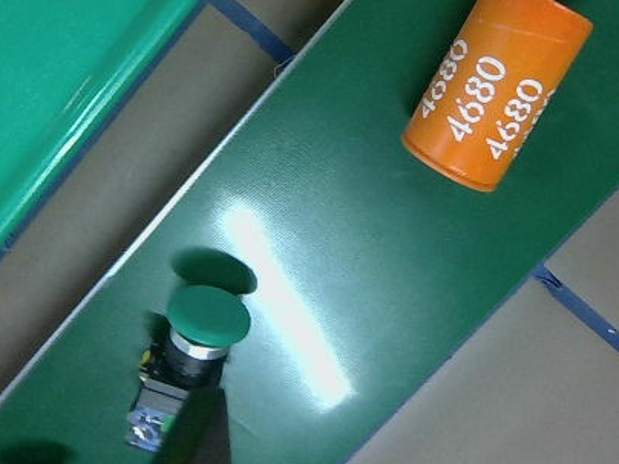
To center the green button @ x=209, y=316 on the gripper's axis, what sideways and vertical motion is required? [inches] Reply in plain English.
To center the green button @ x=209, y=316 on the tool axis, the gripper moves 3.7 in left and 1.6 in down.

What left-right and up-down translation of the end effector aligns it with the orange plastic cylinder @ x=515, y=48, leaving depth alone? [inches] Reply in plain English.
The end effector points straight at the orange plastic cylinder @ x=515, y=48 after shifting 1.5 in right and 3.2 in up.

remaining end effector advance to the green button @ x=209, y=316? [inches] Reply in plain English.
Along the gripper's pointing direction, the green button @ x=209, y=316 lies ahead of the fingertips by 6.5 in.

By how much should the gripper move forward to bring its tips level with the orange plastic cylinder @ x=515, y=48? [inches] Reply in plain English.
To be level with the orange plastic cylinder @ x=515, y=48, the gripper must still advance 5.0 in.

